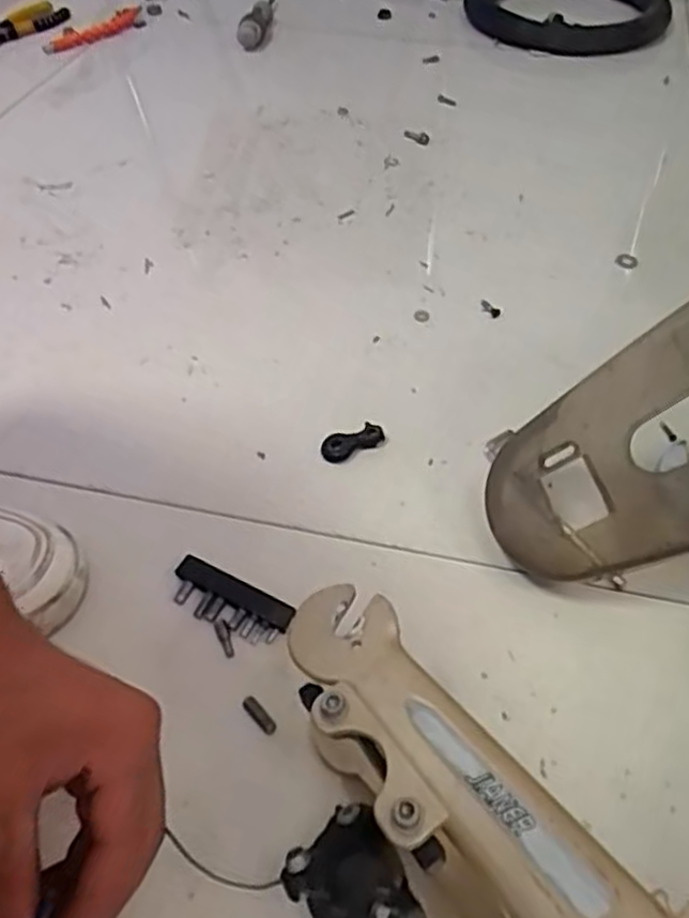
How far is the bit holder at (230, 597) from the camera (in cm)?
44.3
